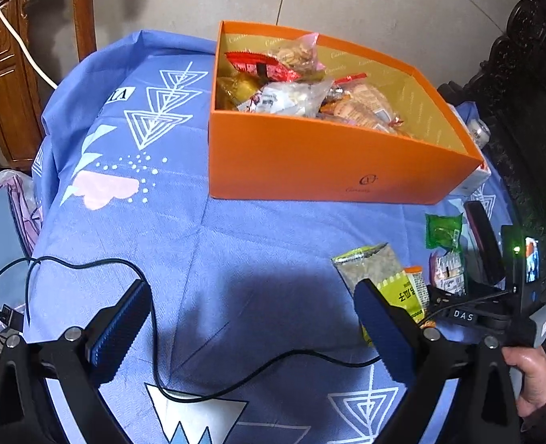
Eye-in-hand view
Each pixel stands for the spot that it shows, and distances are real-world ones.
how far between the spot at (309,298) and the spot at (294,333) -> approx. 3.7cm
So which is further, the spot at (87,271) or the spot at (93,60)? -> the spot at (93,60)
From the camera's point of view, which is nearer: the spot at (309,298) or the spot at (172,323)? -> the spot at (172,323)
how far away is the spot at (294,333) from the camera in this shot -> approx. 21.0cm
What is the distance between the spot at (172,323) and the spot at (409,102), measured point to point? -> approx. 47.7cm
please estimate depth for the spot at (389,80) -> approx. 34.8cm
